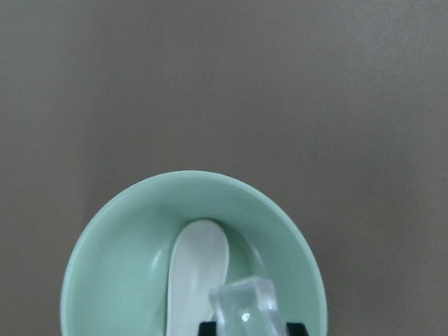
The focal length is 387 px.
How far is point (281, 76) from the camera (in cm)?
26.1
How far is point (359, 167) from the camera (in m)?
0.24
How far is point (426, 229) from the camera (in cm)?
22.7
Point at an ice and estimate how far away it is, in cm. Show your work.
Pixel: (247, 309)
Edge pixels: (215, 315), (277, 305)
Size in the image = √((277 - 215)² + (315 - 305)²) = 63 px
Physical size ≈ 2.7 cm
Distance = focal length · physical size / size in the image = 387 · 2.7 / 63 = 16.6 cm
